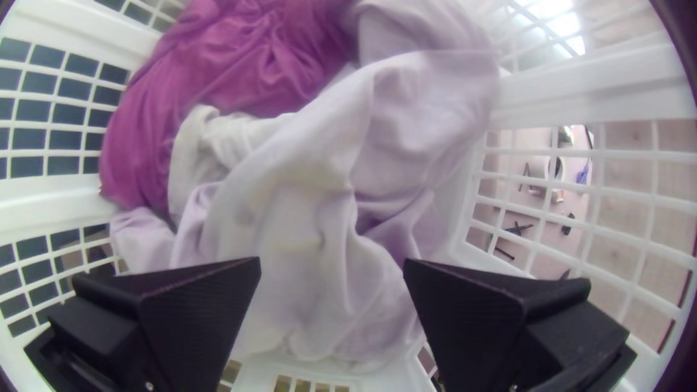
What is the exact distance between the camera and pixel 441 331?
0.246ft

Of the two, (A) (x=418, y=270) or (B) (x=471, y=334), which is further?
(A) (x=418, y=270)

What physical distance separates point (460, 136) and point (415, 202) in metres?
0.055

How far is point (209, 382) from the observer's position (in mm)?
61

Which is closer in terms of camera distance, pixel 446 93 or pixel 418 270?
pixel 418 270

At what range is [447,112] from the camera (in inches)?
5.63

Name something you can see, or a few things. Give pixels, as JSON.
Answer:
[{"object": "white basket", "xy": [594, 95]}]

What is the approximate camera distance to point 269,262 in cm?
12.9

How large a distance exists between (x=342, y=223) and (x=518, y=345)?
0.093 m

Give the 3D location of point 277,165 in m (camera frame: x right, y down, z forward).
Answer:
(-0.024, -0.016, 0.111)

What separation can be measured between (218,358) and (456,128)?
0.173 meters

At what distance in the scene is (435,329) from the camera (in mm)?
79

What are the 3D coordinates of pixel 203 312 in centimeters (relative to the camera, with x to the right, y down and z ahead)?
(-3.9, 3.4, 6.3)

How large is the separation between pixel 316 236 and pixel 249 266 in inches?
1.57

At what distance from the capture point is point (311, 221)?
0.408ft

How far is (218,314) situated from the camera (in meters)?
0.072

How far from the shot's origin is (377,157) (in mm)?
143

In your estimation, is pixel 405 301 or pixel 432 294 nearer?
pixel 432 294
